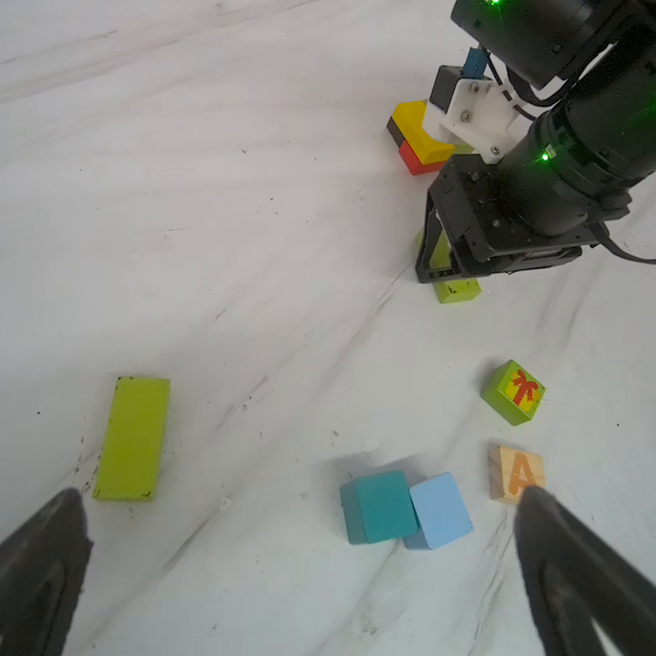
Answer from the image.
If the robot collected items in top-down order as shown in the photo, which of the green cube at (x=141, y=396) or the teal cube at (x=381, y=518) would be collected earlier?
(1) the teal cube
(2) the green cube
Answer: (2)
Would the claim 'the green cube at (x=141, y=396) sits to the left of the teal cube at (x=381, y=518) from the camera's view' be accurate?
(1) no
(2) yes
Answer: (2)
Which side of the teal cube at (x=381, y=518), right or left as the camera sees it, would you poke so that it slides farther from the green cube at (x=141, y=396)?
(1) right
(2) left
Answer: (2)
